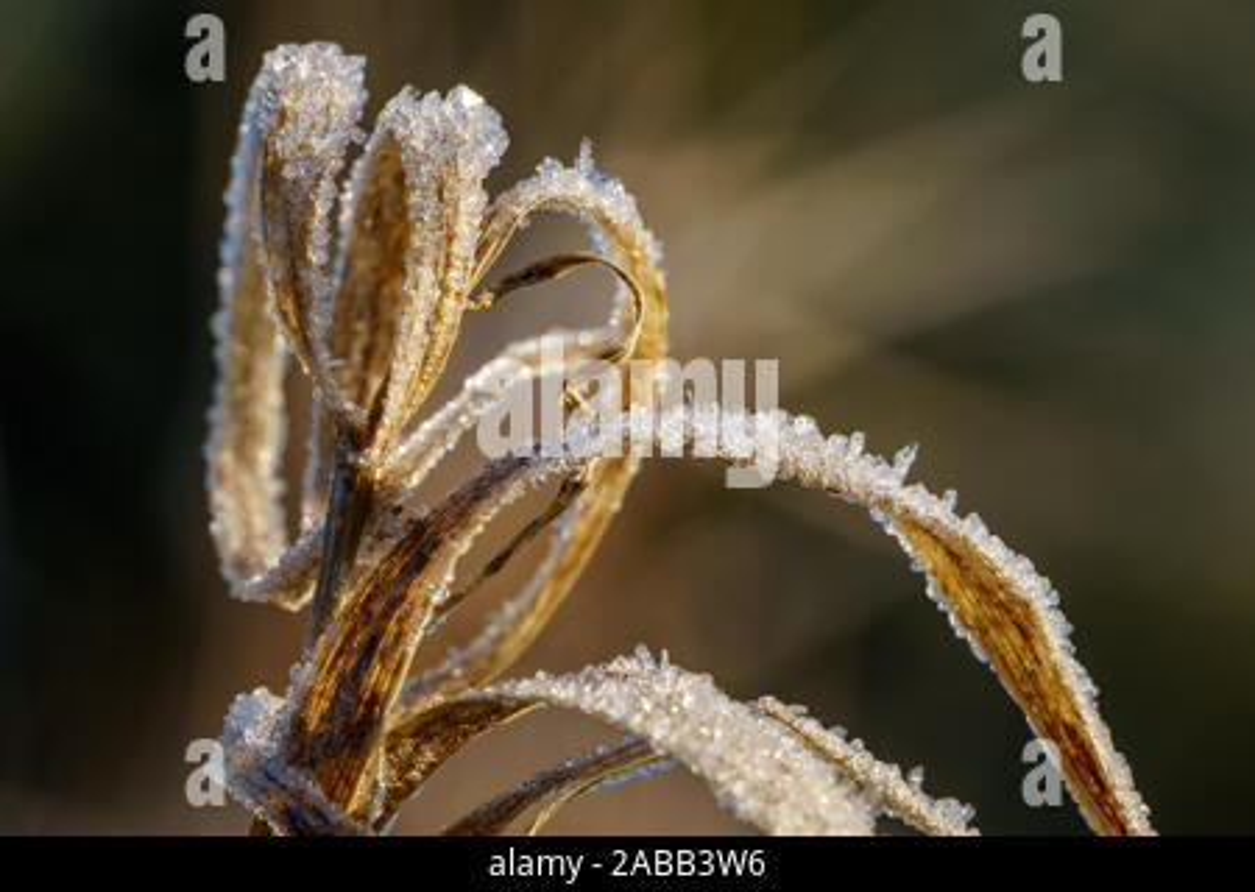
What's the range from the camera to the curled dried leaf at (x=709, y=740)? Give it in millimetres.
96 millimeters.
